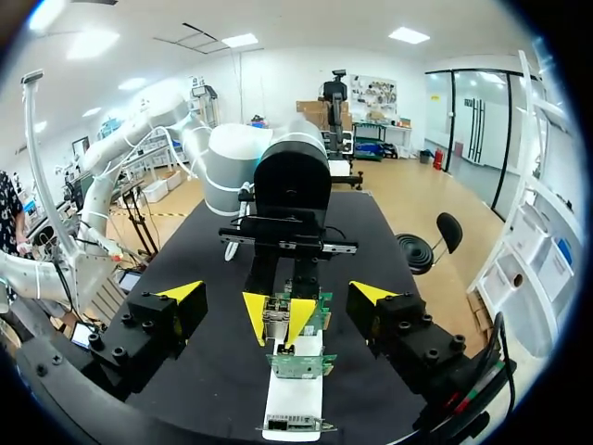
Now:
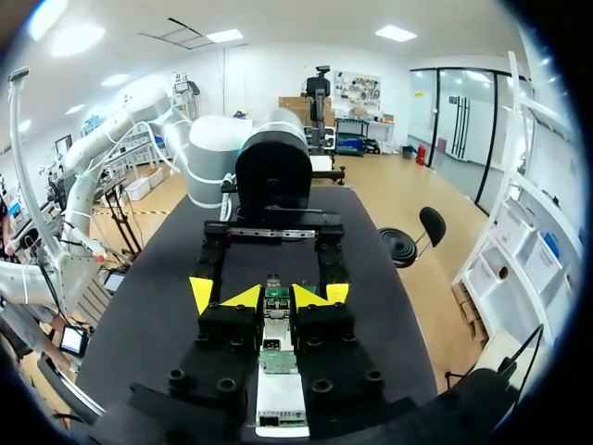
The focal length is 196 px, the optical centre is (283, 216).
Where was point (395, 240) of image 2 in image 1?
[412, 246]
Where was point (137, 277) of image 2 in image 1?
[152, 278]
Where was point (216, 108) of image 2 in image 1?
[233, 113]
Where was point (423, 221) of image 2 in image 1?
[440, 227]
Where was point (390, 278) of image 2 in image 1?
[406, 285]
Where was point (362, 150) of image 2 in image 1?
[380, 155]
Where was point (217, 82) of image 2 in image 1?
[234, 86]
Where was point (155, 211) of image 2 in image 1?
[172, 214]
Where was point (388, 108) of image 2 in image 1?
[405, 111]
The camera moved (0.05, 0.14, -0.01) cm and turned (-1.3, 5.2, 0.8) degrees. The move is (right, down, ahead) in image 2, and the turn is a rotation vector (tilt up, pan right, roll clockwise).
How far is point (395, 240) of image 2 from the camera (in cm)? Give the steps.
Match in image 1: (412, 246)
Lens distortion: too large to triangulate
Depth ≈ 104.5 cm
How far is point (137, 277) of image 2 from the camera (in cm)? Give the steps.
Match in image 1: (152, 278)
Lens distortion: too large to triangulate
Depth ≈ 37.7 cm
